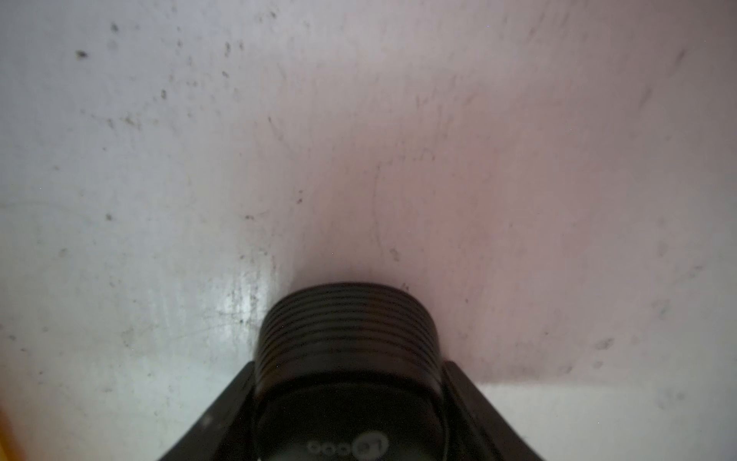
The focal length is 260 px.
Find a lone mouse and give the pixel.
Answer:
(346, 331)

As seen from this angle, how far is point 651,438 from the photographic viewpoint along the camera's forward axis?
106mm

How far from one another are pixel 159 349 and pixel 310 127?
0.304 ft

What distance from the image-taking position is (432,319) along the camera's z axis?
0.09 metres

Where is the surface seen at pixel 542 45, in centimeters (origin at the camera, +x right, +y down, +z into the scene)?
(4.9, -4.5, 6.8)

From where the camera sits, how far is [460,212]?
8.1cm

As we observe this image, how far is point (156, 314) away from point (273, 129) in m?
0.07

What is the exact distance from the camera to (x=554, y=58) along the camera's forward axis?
0.07 meters

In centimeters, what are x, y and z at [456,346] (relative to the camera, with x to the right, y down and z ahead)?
(3.6, 4.0, 9.4)

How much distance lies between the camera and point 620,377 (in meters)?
0.10

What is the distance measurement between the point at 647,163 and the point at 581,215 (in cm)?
2.1

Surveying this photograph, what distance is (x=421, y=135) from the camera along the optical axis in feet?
0.24

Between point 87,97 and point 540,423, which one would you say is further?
point 540,423

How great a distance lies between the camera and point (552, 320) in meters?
0.09

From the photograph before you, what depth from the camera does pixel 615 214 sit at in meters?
0.08

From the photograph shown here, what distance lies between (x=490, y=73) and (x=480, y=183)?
0.03 meters
